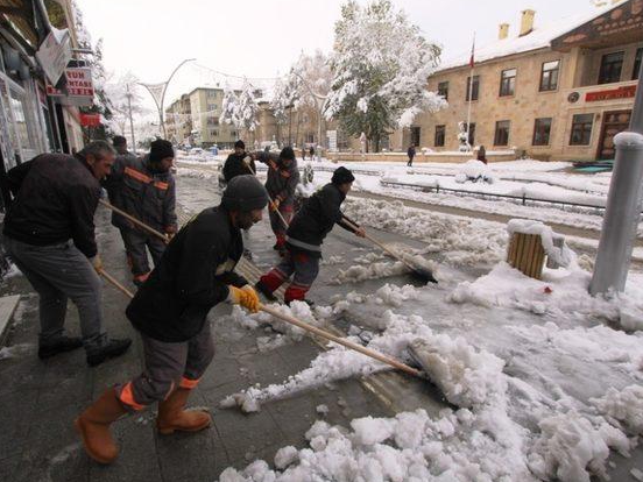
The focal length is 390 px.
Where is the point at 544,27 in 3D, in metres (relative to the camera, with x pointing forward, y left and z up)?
(30.14, -16.82, 16.15)

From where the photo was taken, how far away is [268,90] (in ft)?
231

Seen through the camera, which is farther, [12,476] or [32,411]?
[32,411]

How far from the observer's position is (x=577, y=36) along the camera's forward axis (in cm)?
2370

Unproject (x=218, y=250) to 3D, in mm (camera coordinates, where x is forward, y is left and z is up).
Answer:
(2026, 537, -51)

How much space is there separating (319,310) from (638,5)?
26790mm

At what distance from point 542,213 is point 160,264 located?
10.6 metres

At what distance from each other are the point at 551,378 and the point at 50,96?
14472 mm

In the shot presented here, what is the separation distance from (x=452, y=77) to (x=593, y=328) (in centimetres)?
3219

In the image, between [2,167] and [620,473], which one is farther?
[2,167]

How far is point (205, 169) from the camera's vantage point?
94.3 ft

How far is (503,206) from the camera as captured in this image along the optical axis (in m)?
11.5

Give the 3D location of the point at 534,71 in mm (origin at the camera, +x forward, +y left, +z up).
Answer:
(26945, -14336, 11453)

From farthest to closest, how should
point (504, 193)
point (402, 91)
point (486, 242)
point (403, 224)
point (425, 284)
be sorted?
point (402, 91)
point (504, 193)
point (403, 224)
point (486, 242)
point (425, 284)

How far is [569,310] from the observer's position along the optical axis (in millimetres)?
4418

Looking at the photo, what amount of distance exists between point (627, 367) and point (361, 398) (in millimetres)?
2281

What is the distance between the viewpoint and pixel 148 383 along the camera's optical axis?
217cm

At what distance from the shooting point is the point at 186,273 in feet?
6.55

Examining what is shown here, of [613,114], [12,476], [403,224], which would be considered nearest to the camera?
[12,476]

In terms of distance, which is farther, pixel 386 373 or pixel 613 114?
pixel 613 114

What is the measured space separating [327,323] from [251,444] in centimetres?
175

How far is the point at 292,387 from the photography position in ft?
9.88

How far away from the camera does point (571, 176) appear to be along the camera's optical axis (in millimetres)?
19801
